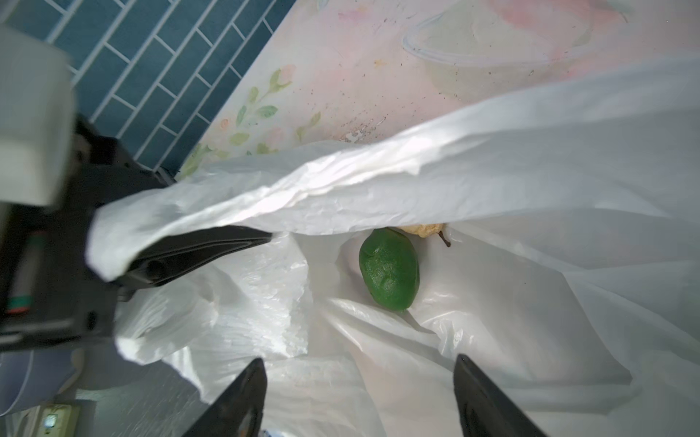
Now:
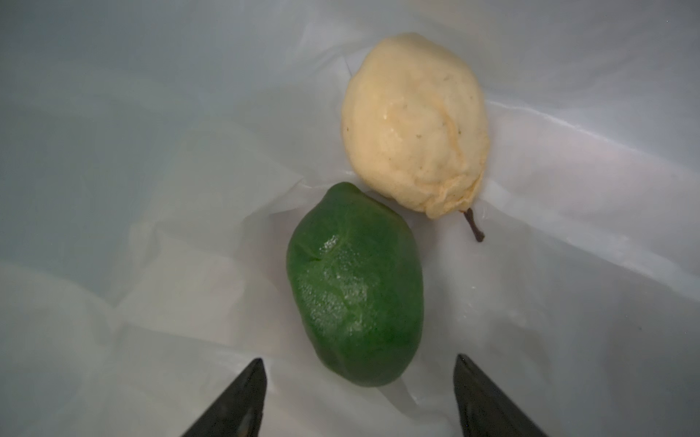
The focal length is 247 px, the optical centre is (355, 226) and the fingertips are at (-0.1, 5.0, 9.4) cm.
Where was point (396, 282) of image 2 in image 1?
[403, 262]
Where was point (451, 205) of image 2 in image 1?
[430, 230]
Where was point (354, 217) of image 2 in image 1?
[386, 239]
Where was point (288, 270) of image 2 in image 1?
[360, 262]
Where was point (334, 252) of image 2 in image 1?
[379, 253]
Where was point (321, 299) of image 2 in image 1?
[375, 271]
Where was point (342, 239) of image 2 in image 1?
[381, 247]
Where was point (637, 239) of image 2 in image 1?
[524, 242]
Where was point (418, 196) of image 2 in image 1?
[413, 228]
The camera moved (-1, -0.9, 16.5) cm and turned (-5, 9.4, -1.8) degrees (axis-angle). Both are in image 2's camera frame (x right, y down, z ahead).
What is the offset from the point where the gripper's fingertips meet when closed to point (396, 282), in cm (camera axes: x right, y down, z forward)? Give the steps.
In image 1: (403, 262)
Lens distortion: small, but non-square pixels can throw off triangulation
Estimated depth ≈ 10.5 cm
Right of the camera ≈ 1.7 cm
Down from the camera ≈ 2.2 cm
Offset = (right, down, depth) − fingertips = (1.7, 2.2, 10.5) − (-0.1, 5.0, 9.4) = (1.8, -2.8, 1.1) cm
If I closed now, would that point be between the fingertips? no
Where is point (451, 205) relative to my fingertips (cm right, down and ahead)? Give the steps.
In image 1: (430, 230)
Lens distortion: small
With the camera's turn undone = (430, 230) rotated by (5, -9.4, 1.8) degrees = (388, 210)
Disparity in x = 388 − 451 = -63 px
Pixels from centre = 388 − 355 = 33 px
Depth = (focal length × move right − pixels from centre × move ahead) ÷ disparity = (247 × (-1) − 33 × 16.5) ÷ (-63) = (-247 − 544.5) ÷ (-63) = -791.5 ÷ (-63) = 12.6 cm
Right of the camera = (x − centre x) × depth ÷ focal length = (451 − 355) × 12.6 ÷ 247 = 4.9 cm
Down from the camera = (y − centre y) × depth ÷ focal length = (205 − 226) × 12.6 ÷ 247 = -1.1 cm
Offset = (right, down, depth) − fingertips = (4.9, -1.1, 12.6) − (-0.1, 5.0, 9.4) = (5.0, -6.1, 3.2) cm
If I closed now, would that point be between the fingertips? no
